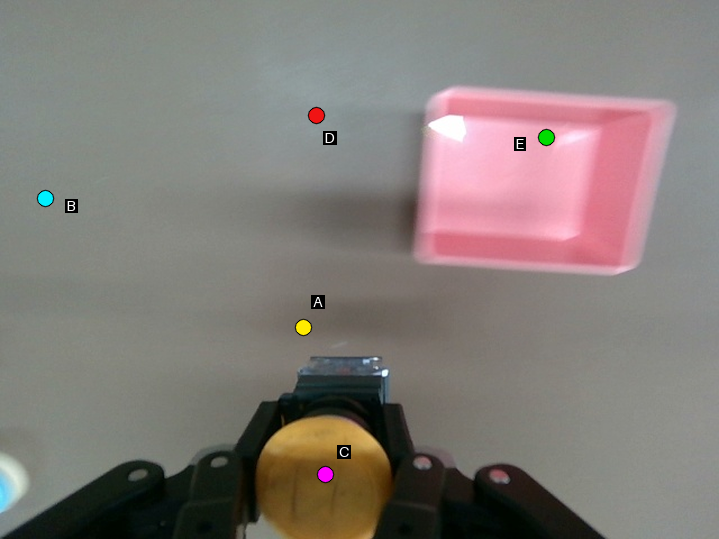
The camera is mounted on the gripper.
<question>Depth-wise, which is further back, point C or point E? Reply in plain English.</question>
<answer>Of point C and point E, the one farther from the camera is point E.</answer>
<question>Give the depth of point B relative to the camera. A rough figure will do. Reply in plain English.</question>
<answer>The distance between the lens and point B is 35 cm.</answer>
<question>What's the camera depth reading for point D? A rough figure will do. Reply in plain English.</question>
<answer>Point D sits 33 cm from the camera.</answer>
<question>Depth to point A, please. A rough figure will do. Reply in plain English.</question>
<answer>The distance from the camera to point A is 38 cm.</answer>
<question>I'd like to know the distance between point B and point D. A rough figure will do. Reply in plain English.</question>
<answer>The actual distance between point B and point D is close to 23 cm.</answer>
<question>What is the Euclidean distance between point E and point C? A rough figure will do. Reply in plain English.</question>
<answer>The straight-line distance between point E and point C is 31 cm.</answer>
